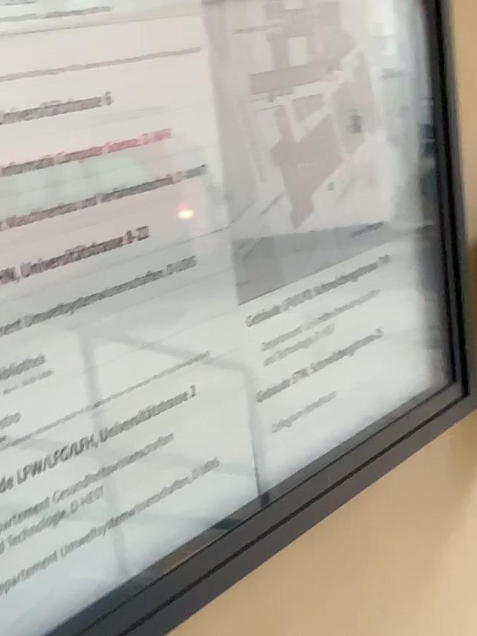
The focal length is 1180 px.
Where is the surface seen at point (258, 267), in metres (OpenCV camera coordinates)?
(0.02, -0.05, 1.27)

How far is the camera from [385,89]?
1465 mm

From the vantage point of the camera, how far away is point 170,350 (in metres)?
1.14

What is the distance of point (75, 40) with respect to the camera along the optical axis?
1.01 meters

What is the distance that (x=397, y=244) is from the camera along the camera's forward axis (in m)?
1.50

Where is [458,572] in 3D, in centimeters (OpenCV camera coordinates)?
(32, 37, 177)

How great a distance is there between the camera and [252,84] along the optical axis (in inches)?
48.7

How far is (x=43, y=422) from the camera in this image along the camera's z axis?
100 centimetres

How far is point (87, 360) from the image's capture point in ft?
3.41

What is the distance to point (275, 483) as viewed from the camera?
4.27ft

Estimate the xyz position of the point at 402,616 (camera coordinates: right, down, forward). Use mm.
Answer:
(221, 404, 1629)

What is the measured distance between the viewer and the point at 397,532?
161cm
